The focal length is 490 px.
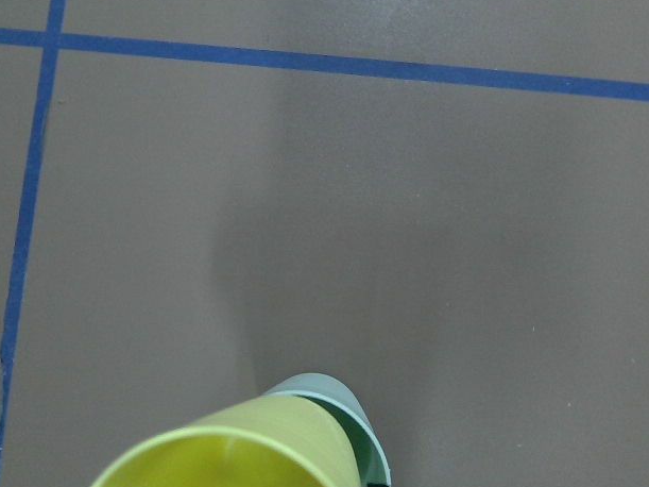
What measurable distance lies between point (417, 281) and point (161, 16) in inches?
8.80

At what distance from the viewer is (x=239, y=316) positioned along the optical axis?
29.1cm

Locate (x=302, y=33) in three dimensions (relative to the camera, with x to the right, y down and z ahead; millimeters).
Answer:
(-13, -126, 295)

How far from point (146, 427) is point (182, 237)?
11.6 cm

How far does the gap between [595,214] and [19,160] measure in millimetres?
347

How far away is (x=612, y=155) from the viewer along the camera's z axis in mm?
283

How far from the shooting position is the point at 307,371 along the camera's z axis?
28.8cm

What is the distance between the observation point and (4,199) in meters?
0.301

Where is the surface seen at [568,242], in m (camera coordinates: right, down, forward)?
(0.140, 0.000, 0.283)

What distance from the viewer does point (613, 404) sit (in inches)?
10.98

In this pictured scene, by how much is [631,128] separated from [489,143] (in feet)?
0.266

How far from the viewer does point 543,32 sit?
0.287m

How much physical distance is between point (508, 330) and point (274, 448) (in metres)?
0.199

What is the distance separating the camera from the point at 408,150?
0.949 ft

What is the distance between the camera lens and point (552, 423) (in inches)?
11.03

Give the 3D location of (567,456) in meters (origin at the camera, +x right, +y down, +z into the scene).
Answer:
(0.138, 0.121, 0.279)

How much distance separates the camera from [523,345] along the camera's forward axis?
28.3 centimetres

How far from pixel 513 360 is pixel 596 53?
0.184 metres
